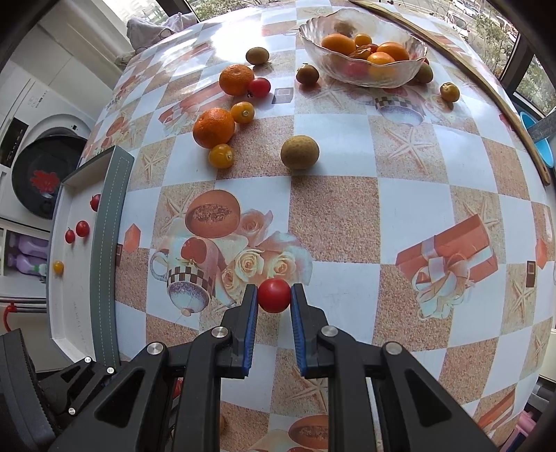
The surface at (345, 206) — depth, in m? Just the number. 0.143
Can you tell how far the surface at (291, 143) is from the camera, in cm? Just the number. 13.6
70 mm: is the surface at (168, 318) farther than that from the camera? yes
